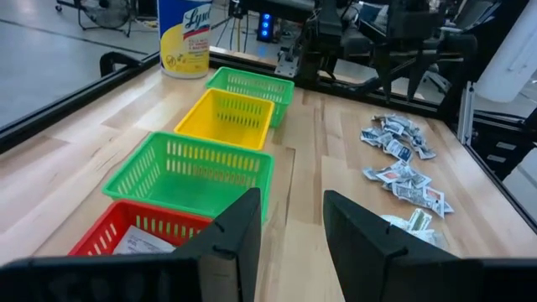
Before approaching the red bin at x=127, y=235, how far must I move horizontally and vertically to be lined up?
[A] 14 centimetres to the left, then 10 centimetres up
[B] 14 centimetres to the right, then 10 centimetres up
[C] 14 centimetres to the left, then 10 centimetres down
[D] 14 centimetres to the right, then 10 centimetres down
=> [C] 14 centimetres to the left, then 10 centimetres down
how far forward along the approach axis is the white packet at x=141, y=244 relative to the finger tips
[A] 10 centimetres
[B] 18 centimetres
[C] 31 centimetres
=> [A] 10 centimetres
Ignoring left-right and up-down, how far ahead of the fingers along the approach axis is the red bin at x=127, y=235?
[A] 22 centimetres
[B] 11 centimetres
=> [B] 11 centimetres
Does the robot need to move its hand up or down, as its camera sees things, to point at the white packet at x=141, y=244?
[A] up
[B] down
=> [B] down
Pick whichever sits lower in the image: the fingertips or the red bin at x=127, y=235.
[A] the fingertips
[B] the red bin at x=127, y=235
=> [B] the red bin at x=127, y=235
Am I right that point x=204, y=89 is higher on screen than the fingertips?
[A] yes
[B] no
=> [A] yes
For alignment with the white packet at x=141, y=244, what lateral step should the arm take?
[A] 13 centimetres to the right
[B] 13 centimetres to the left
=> [B] 13 centimetres to the left
